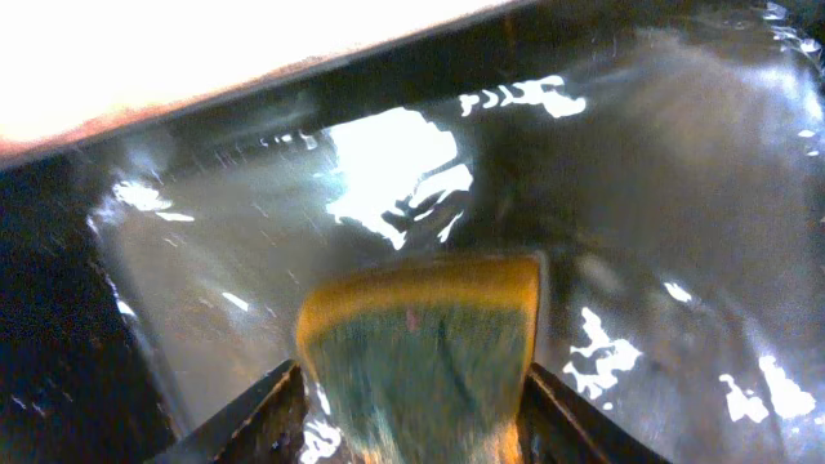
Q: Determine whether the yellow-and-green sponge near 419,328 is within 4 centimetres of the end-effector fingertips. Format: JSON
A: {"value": true}
